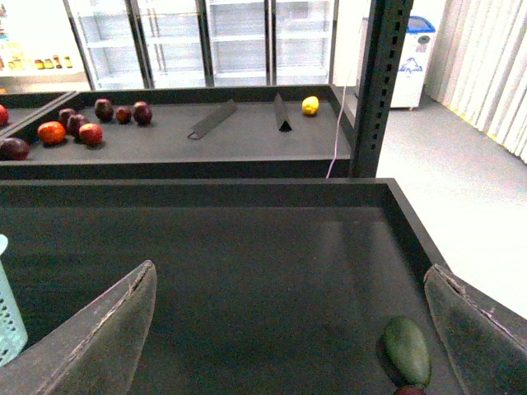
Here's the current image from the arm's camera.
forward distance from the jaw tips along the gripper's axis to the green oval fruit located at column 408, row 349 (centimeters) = 21.3
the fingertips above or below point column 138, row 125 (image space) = below
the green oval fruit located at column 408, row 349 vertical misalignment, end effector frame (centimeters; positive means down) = 33.4
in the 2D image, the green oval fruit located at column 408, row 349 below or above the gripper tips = below
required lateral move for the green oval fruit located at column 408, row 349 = right
